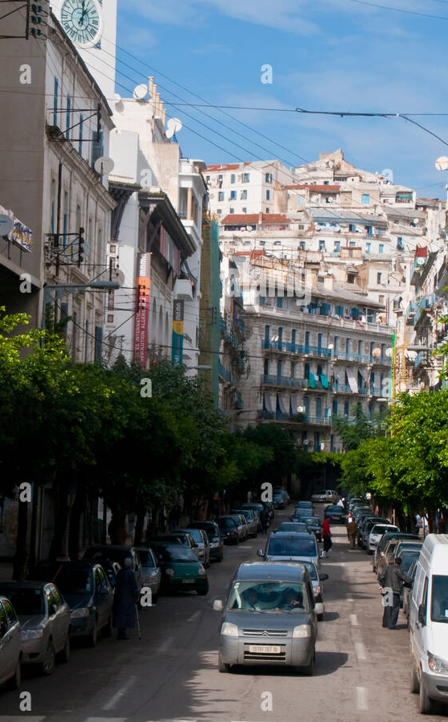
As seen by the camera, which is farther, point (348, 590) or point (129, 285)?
point (129, 285)

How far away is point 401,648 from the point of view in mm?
26219

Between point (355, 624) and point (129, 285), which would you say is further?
point (129, 285)

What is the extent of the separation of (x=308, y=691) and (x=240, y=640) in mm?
1680

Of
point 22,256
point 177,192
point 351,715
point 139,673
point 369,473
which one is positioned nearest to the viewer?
point 351,715

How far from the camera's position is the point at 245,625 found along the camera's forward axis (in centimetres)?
2115

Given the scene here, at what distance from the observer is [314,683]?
20654 millimetres

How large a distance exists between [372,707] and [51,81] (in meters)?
26.6

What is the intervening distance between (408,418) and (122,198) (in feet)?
83.9

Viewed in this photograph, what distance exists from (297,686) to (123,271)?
126 ft

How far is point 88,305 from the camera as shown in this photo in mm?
47652

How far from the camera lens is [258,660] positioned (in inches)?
826

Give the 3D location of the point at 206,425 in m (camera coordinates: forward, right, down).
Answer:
(52.18, -0.69, 2.54)

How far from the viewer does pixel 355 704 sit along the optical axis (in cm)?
1852

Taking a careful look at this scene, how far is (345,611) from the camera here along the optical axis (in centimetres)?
3368

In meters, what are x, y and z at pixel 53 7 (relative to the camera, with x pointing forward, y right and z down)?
(79.10, -10.22, -21.18)

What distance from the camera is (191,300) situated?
3067 inches

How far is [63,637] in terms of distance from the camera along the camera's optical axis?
72.7 feet

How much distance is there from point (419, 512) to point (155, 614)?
21722 mm

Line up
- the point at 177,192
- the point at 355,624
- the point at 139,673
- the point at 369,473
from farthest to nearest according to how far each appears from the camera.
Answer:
the point at 177,192 > the point at 369,473 > the point at 355,624 > the point at 139,673

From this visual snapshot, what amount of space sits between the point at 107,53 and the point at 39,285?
46737 mm

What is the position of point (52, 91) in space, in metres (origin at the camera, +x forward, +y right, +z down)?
(40.31, -5.22, -8.23)
